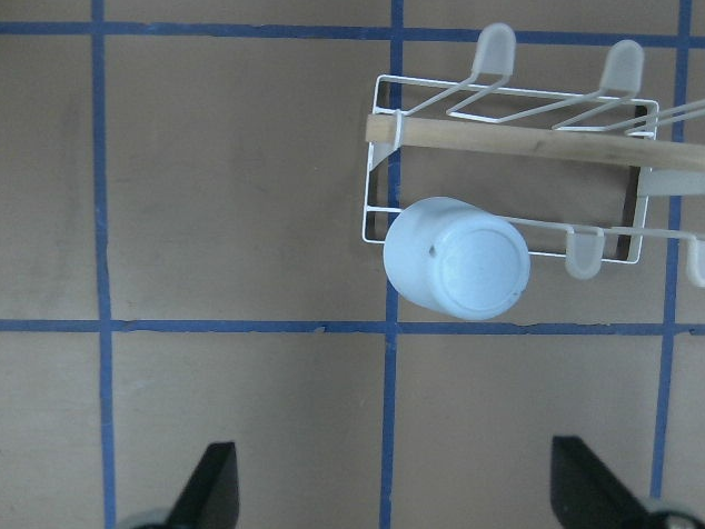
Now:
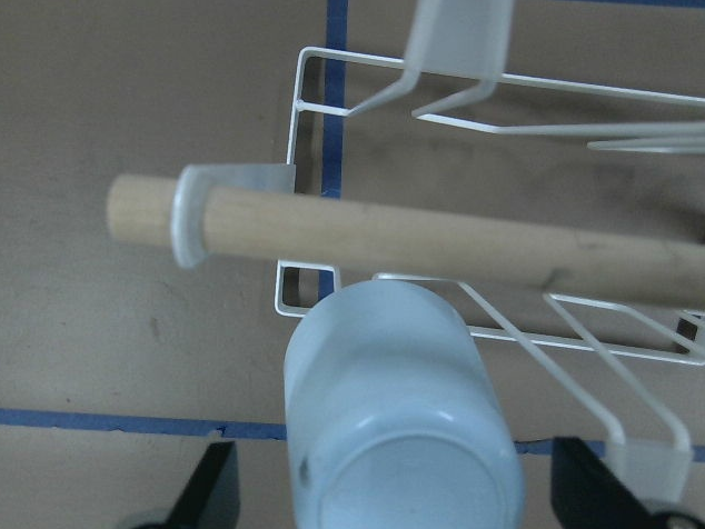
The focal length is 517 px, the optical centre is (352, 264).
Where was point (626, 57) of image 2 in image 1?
[571, 76]
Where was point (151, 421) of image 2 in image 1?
[277, 323]
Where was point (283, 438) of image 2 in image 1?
[364, 330]
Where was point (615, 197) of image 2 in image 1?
[571, 161]
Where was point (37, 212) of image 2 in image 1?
[205, 184]
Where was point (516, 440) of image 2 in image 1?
[520, 325]
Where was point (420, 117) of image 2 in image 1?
[451, 114]
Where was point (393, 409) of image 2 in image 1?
[471, 219]
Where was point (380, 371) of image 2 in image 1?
[461, 212]
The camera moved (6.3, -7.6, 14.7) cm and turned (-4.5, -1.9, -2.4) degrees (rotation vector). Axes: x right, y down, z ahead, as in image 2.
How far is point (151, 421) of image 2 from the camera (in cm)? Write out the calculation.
In image 1: (277, 323)
Lens distortion: small
Corrected for the turn = (277, 323) rotated by (4.5, 1.9, 2.4) degrees = (293, 279)
Disparity in x = 293 - 151 = 142 px
Pixels from centre = 293 - 352 = -59 px
Depth = (focal length * move right - pixels from centre * move ahead) / disparity = (517 * 6.3 - (-59) * 14.7) / 142 = (3257.1 - (-867.3)) / 142 = 4124.4 / 142 = 29.0 cm
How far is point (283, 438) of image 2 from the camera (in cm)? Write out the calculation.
In image 1: (364, 330)
Lens distortion: small
Corrected for the turn = (364, 330) rotated by (4.5, 1.9, 2.4) degrees = (379, 290)
Disparity in y = 290 - 438 = -148 px
Pixels from centre = 290 - 264 = 26 px
Depth = (focal length * move down - pixels from centre * move ahead) / disparity = (517 * (-7.6) - 26 * 14.7) / (-148) = (-3929.2 - 382.2) / (-148) = -4311.4 / (-148) = 29.1 cm
